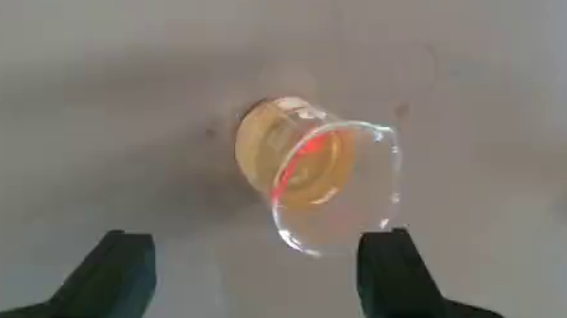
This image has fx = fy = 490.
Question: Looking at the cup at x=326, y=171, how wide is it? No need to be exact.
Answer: Roughly 7 cm.

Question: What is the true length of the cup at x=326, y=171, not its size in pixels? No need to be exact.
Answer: Roughly 11 cm.

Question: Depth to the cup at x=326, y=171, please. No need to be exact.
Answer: Roughly 32 cm.

